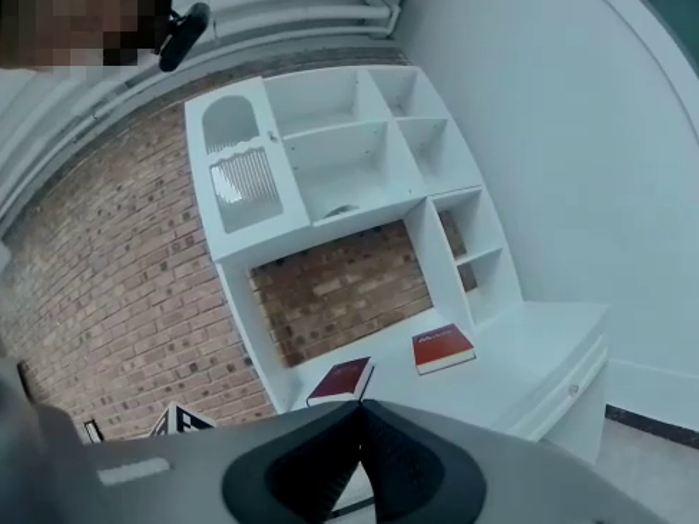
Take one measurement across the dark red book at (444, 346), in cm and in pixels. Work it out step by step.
Actual size ≈ 16.9 cm
Endpoints: (414, 357), (467, 339)
Size in pixels = √((467 - 414)² + (357 - 339)²) = 56 px
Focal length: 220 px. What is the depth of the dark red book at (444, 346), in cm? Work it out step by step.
Distance = focal length × actual size / size in pixels = 220 × 16.9 / 56 = 66.4 cm
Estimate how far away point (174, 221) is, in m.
0.771
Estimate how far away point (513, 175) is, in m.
0.820
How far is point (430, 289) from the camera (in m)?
0.914
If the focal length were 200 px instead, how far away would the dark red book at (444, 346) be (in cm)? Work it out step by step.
Distance = focal length × actual size / size in pixels = 200 × 16.9 / 56 = 60.4 cm
